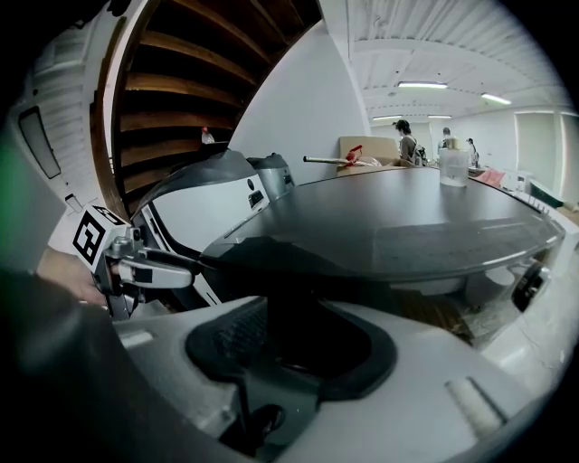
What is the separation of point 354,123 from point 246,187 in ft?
4.416

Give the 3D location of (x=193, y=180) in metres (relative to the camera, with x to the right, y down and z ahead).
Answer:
(-0.307, -0.162, 0.367)

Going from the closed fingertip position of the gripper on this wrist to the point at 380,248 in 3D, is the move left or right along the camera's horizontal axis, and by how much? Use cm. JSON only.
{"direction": "right", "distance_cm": 8.8}

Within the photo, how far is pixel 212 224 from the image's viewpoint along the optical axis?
16.35 inches

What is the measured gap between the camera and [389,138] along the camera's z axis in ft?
3.315

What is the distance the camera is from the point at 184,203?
371 millimetres

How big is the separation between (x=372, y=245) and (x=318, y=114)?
158.8cm

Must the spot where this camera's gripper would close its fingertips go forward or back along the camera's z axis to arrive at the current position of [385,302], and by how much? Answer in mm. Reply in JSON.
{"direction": "back", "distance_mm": 18}

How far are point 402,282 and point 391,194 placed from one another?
0.538 ft

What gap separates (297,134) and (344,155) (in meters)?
0.558

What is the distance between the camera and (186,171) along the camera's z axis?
37.3 cm

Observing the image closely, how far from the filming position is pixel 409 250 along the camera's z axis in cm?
9.8

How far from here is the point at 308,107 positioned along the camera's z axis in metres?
1.104

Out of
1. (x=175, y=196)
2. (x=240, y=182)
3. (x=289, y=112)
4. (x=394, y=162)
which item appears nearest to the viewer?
(x=175, y=196)

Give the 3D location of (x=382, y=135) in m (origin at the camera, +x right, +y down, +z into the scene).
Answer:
(3.840, -3.997, 4.334)

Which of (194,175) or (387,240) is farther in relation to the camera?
(194,175)

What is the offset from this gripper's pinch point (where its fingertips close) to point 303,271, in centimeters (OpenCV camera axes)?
(1.9, -1.9, 0.6)

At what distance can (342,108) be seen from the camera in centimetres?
103.9

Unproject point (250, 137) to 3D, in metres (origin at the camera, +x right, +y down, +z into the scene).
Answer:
(-0.470, -1.105, 1.399)

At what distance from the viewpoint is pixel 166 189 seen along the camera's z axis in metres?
0.354

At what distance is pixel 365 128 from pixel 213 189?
153.0 centimetres

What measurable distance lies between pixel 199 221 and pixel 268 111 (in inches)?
59.18

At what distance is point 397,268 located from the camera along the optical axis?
90mm

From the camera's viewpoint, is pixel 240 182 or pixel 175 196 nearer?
pixel 175 196

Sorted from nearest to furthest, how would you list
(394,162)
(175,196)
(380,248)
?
(380,248)
(175,196)
(394,162)

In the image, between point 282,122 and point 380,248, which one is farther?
point 282,122

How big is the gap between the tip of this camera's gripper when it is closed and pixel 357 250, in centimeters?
7.7
